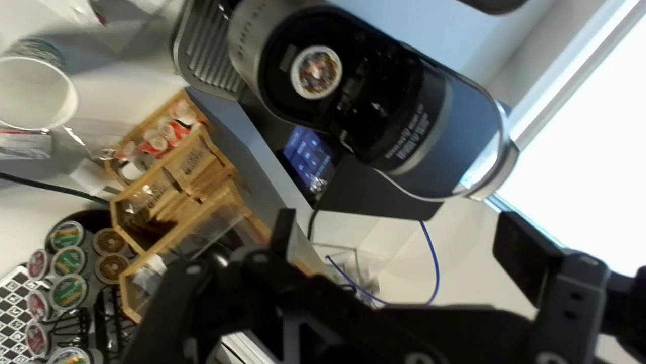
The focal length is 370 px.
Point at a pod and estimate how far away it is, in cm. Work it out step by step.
Position in the image: (316, 72)
Opposite edges: (296, 92), (336, 53)
Span in the image = √((336 − 296)² + (92 − 53)²) = 56 px
Real span ≈ 5.1 cm
Distance from the camera = focal length × real span ÷ span in the image = 370 × 5.1 ÷ 56 = 33.7 cm
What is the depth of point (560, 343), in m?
0.074
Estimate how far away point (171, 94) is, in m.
0.597
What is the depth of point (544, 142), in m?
0.877
